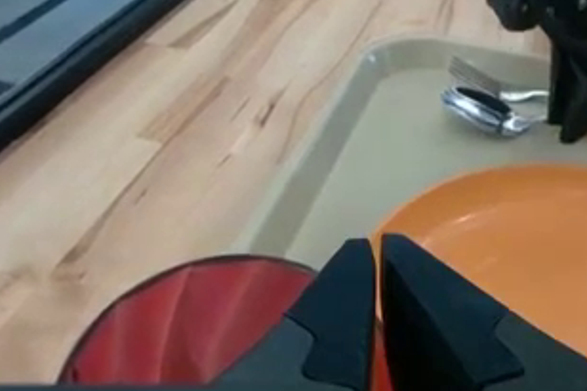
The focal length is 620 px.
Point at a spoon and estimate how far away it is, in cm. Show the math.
Position in the image: (473, 103)
Edge pixels: (442, 94), (527, 129)
Size in pixels = sqrt((527 - 442)^2 + (129 - 94)^2) = 92 px
Actual size ≈ 6.6 cm
Depth = focal length * actual size / size in pixels = 620 * 6.6 / 92 = 44.5 cm
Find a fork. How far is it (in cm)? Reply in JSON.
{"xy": [515, 94], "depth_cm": 47.7}
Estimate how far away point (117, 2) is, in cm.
248.4
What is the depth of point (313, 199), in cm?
38.4
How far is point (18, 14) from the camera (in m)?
2.385
